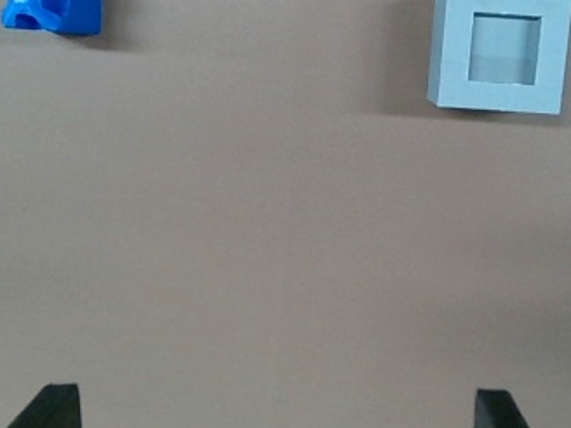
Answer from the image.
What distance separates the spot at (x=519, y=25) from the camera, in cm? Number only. 46.7
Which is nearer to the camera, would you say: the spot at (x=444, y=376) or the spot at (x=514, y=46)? spot at (x=514, y=46)
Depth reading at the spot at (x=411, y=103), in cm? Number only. 55.9
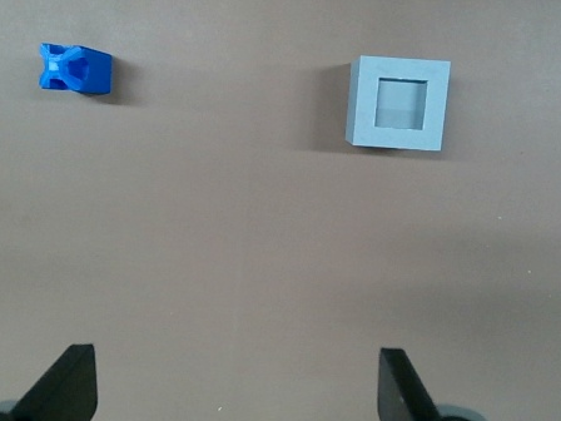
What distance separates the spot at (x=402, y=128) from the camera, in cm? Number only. 49.2
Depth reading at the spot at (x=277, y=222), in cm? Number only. 58.9
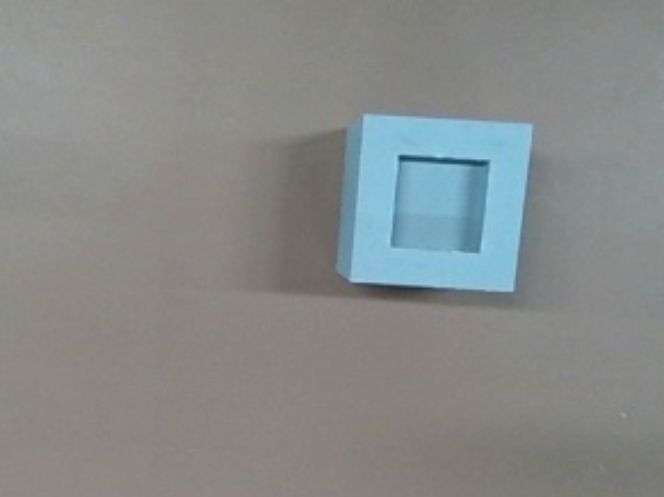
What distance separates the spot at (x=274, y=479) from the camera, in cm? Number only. 56.7
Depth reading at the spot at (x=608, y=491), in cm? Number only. 59.3
